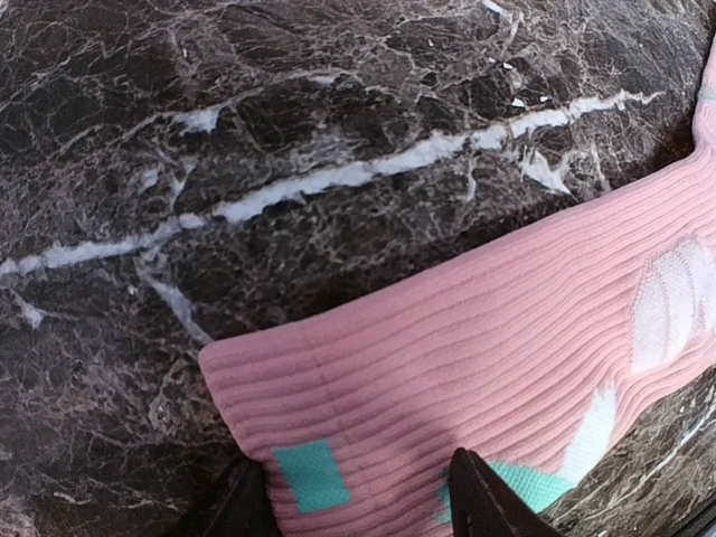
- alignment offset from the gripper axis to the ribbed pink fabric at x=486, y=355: Right by 0.034 m; up by 0.025 m.
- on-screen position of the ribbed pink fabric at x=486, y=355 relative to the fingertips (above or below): Above.
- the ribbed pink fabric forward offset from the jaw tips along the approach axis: 0.016 m.
